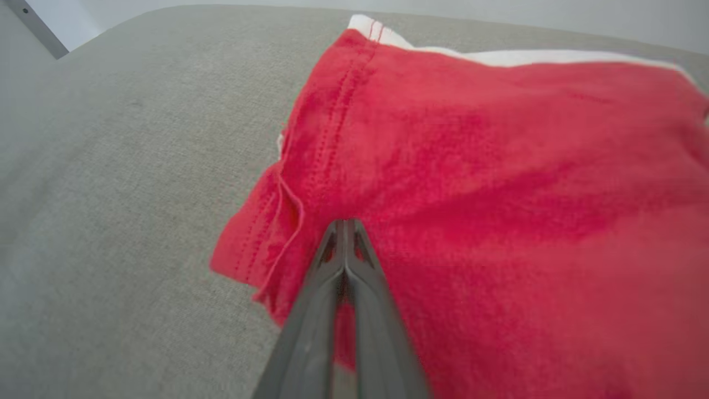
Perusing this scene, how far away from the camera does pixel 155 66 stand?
0.263m

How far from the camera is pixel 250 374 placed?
0.111m

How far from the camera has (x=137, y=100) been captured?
0.752 feet

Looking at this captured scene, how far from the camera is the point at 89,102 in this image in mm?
248

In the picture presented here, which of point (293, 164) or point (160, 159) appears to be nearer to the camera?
point (293, 164)

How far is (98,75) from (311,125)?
0.332m

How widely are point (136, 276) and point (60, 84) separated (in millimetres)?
332

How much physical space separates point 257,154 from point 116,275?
104 millimetres

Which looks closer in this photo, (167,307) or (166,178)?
(167,307)

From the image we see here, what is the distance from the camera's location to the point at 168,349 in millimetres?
122

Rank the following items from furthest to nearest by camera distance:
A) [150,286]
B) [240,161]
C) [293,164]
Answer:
[240,161] → [150,286] → [293,164]

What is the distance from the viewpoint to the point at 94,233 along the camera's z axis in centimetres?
16.2

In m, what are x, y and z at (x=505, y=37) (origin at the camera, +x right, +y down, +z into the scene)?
(0.124, -0.147, 0.213)

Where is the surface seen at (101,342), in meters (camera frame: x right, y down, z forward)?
(-0.126, 0.062, 0.129)

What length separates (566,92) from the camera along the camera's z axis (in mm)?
115

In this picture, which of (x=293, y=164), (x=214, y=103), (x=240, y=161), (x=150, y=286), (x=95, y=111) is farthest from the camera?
(x=95, y=111)

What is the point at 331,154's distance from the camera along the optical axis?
117 mm

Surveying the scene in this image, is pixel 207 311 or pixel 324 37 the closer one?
pixel 207 311

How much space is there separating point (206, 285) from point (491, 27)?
29.1 centimetres

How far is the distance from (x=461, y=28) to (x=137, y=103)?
0.945 feet

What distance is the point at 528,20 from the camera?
0.262 m

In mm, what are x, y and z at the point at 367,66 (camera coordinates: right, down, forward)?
(7, -71, 126)

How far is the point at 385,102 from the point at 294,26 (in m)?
0.222
